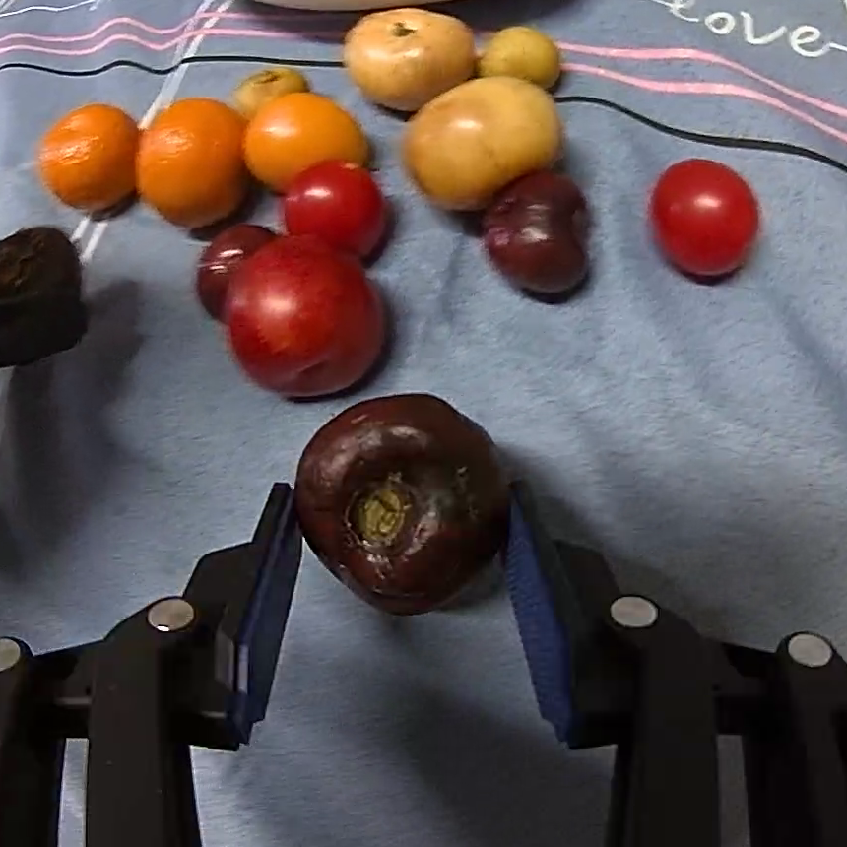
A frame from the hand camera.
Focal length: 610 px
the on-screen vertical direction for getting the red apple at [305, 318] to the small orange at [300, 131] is up
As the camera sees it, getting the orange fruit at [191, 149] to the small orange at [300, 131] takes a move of 3.6 cm to the right, 0.4 cm up and 0.1 cm forward.
